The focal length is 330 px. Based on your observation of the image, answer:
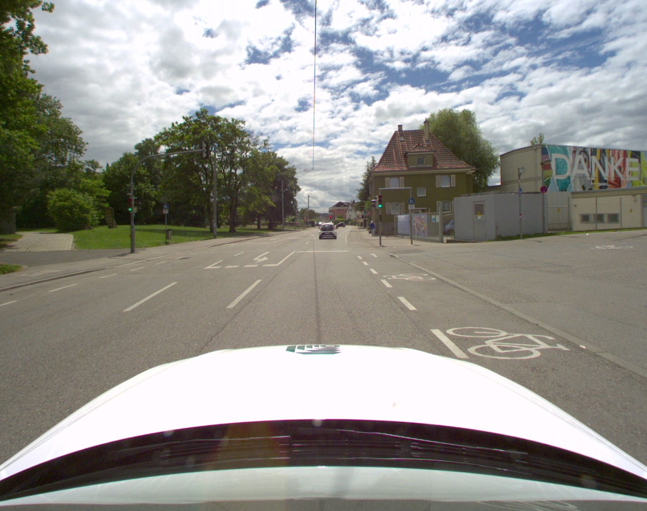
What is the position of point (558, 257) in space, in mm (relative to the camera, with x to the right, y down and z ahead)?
(7598, 24, 11139)

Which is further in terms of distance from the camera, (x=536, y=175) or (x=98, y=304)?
(x=536, y=175)

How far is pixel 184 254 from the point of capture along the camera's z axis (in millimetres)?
20083

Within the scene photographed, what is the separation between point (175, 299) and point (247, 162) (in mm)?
37424

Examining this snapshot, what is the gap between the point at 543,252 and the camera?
12582mm

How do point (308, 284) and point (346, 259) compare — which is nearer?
point (308, 284)

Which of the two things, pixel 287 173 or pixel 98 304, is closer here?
pixel 98 304

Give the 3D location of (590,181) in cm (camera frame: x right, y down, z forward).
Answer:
(3482, -966, 4383)

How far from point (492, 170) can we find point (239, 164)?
3583 centimetres

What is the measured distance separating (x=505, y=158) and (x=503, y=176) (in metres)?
2.59

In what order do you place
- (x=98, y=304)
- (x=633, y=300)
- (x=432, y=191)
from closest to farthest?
1. (x=633, y=300)
2. (x=98, y=304)
3. (x=432, y=191)

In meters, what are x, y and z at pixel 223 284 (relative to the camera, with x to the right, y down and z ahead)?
(-2.71, 0.74, 8.80)

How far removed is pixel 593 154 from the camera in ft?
143

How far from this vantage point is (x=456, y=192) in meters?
35.5

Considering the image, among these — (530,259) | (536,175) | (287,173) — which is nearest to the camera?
(530,259)

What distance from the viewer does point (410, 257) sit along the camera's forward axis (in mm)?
14133

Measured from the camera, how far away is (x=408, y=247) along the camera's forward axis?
1931 cm

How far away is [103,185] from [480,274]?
67304 mm

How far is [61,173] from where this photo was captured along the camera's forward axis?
5065 centimetres

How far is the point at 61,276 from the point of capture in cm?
1117

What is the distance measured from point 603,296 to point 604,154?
2044 inches

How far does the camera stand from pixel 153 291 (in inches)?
319

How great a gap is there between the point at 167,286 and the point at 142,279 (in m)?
2.02
